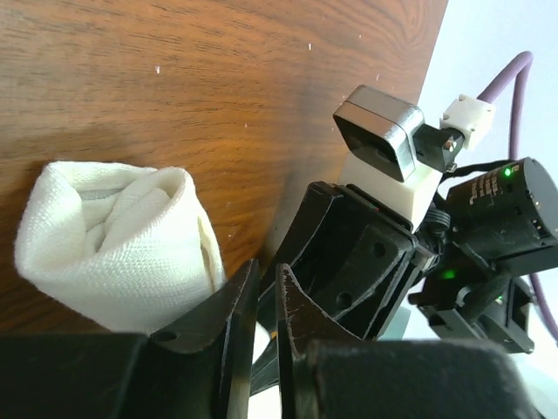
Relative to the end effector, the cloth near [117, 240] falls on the left.
